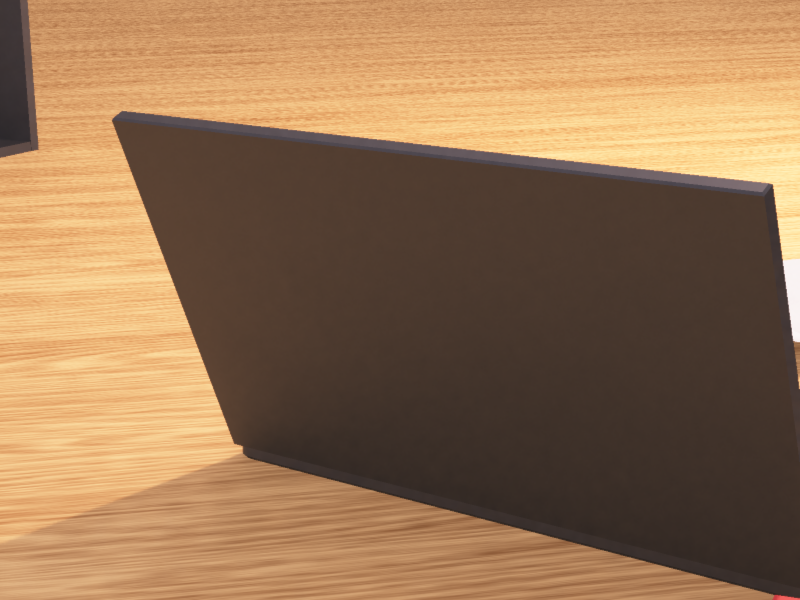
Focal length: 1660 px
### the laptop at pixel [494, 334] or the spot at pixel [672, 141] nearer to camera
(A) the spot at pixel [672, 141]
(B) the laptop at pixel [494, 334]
B

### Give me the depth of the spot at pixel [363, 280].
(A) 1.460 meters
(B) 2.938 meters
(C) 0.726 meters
C

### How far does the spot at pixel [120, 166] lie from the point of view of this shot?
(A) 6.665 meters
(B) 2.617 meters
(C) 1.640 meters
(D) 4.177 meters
C

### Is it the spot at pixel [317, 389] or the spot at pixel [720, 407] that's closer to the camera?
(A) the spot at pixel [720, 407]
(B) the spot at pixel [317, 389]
A

